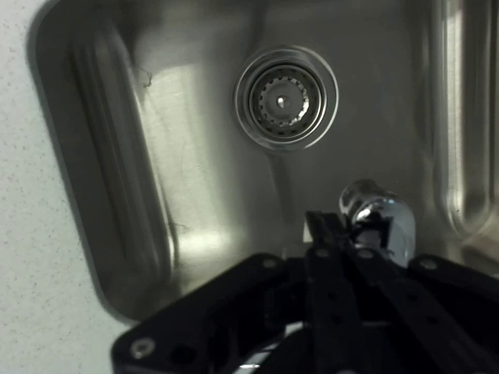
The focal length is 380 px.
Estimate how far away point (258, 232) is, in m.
0.47
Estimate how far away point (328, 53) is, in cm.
42.0
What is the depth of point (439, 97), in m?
0.42
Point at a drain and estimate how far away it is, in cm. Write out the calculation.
Pixel: (286, 95)
Edge pixels: (235, 98), (337, 98)
Apparent size = 337 − 235 = 102 px
Real size ≈ 11.7 cm
Distance from the camera = focal length × real size ÷ apparent size = 380 × 11.7 ÷ 102 = 43.6 cm
